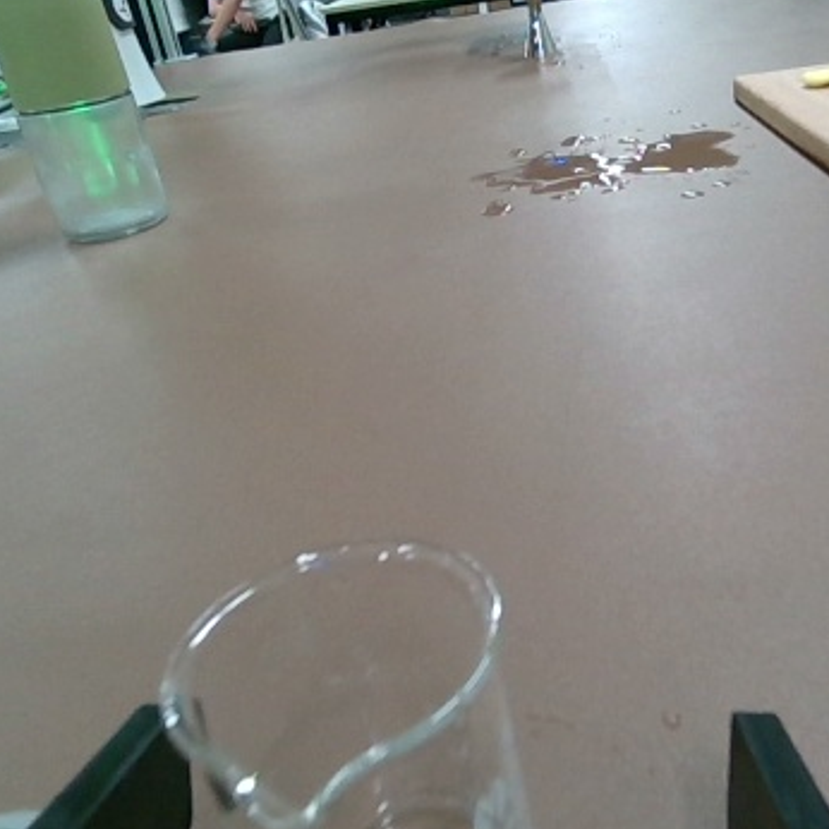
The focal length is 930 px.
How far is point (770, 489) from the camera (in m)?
0.249
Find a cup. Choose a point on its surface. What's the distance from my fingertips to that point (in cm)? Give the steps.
Where the fingertips would meet: at (467, 729), depth ≈ 16.4 cm
Cup: at (334, 698), depth ≈ 19.8 cm
Ahead = object depth - fingertip depth = 19.8 - 16.4 = 3.4 cm
Right of the fingertips ≈ -3.1 cm
Down from the fingertips ≈ 0.6 cm
Straight-line distance = √(ahead² + right² + down²) = √(3.4² + (-3.1)² + 0.6²) = 4.6 cm
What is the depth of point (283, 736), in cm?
19.0
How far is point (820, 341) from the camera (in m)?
0.325
